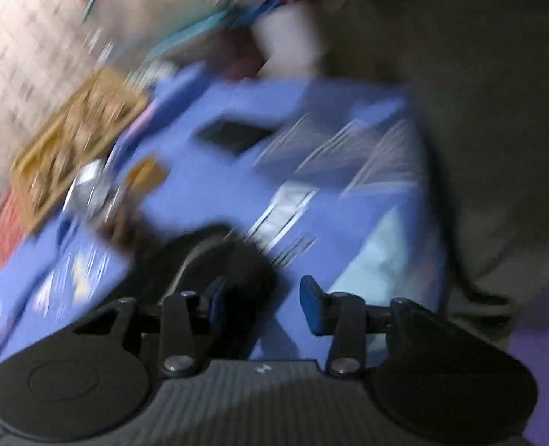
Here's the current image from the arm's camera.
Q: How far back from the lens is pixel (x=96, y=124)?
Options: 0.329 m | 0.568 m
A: 0.568 m
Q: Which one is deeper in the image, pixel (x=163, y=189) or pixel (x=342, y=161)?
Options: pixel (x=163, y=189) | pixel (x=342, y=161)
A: pixel (x=163, y=189)
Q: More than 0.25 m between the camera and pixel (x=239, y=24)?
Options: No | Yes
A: Yes
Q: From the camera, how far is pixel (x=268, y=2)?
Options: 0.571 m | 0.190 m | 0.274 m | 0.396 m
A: 0.396 m
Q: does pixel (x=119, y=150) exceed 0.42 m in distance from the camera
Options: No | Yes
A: Yes
